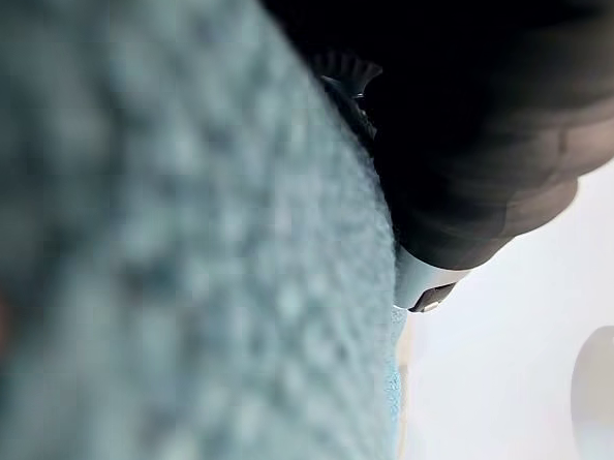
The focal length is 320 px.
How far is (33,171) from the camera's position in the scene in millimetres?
29

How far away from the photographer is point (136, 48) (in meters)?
0.035

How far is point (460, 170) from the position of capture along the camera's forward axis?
2.51 inches

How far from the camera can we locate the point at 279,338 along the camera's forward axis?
0.052 m

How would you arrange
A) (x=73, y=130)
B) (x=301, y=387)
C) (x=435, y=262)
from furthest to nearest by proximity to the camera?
1. (x=435, y=262)
2. (x=301, y=387)
3. (x=73, y=130)

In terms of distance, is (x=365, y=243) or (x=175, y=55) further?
(x=365, y=243)

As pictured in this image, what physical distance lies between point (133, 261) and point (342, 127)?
0.048 meters

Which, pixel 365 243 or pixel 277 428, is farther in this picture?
pixel 365 243

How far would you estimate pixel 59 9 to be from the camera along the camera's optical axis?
0.031m

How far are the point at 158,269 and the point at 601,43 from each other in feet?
0.192

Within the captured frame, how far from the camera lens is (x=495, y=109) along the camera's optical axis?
0.173ft

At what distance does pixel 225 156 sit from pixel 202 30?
0.61 inches

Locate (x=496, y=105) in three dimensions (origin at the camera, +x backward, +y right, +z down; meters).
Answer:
(-0.052, 0.031, -0.020)

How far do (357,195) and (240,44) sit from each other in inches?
1.34

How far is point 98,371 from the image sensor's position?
0.032m

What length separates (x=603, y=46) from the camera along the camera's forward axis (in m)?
0.038

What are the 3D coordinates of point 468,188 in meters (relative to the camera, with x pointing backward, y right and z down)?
(-0.065, 0.033, -0.008)

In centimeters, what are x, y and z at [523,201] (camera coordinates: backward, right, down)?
(-6.7, 4.6, -0.6)

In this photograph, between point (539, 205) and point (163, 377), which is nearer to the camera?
point (163, 377)

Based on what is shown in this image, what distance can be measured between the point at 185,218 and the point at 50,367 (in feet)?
0.063

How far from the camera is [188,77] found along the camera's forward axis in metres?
0.040

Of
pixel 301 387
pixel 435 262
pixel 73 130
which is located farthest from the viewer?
pixel 435 262

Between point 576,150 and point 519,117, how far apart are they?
0.046ft
